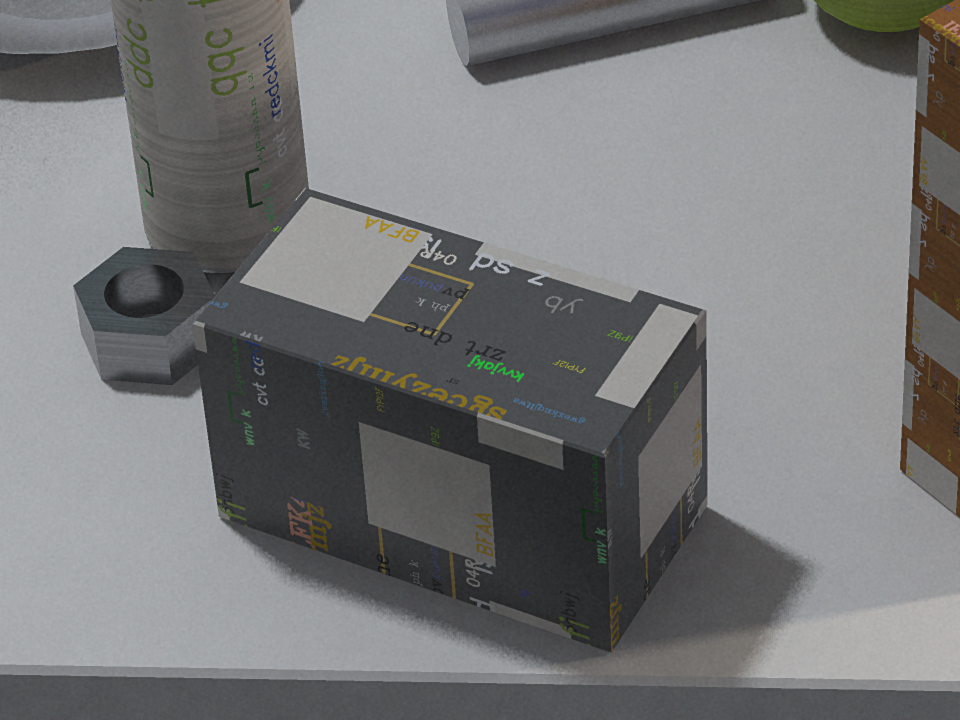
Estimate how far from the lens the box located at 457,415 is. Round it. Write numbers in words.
ninety-seven centimetres

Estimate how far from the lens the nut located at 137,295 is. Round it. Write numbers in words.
one hundred twelve centimetres

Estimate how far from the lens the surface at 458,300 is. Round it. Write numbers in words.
one hundred centimetres

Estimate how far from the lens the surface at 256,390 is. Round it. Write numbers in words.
one hundred one centimetres

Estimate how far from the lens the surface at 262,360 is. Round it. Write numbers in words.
one hundred centimetres

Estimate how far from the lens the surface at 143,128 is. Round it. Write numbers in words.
one hundred ten centimetres

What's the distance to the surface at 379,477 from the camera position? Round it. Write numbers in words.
one hundred one centimetres

